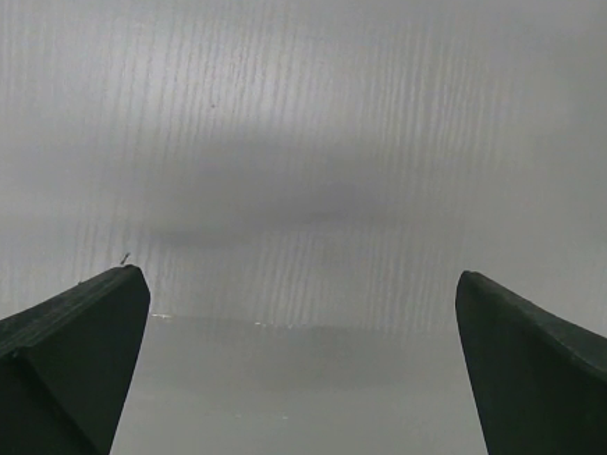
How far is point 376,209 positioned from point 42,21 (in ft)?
0.54

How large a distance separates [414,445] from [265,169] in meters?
0.16

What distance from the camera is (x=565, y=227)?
26.9 cm

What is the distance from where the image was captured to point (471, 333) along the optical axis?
13.5 centimetres

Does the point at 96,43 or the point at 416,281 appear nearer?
the point at 96,43

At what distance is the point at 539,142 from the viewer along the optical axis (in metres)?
0.26

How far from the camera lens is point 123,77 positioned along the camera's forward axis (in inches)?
9.09

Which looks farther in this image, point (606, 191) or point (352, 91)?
point (606, 191)

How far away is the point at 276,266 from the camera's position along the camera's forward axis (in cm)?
25.4

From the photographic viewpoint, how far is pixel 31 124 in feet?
0.75

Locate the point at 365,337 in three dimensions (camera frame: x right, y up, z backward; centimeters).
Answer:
(3.0, -5.3, -26.6)

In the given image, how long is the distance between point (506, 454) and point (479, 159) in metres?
0.17

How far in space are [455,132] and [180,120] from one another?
4.96 inches

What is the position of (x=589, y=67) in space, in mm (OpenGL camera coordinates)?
(138, 77, -256)

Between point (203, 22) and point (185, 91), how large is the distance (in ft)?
0.10

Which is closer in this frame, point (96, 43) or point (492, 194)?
point (96, 43)

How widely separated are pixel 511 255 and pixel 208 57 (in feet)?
0.56

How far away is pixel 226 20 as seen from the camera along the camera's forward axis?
0.23 meters

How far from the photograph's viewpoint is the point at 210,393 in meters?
0.26

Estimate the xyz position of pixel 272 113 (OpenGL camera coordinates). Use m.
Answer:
(-0.014, 0.051, -0.241)

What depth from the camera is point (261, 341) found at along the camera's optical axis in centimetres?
25.9
